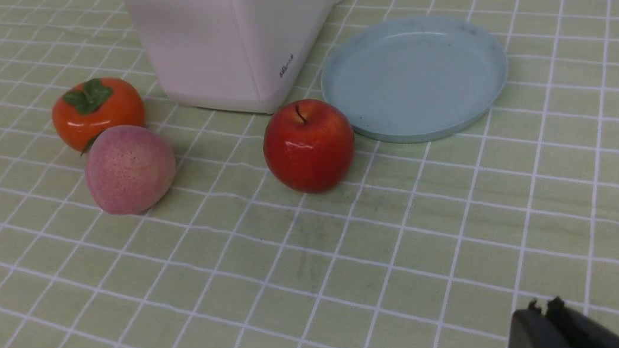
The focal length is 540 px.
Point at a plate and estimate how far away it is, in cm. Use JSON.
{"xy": [415, 74], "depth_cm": 55.4}
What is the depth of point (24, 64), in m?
0.704
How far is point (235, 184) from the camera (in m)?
0.508
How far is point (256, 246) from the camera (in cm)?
45.9
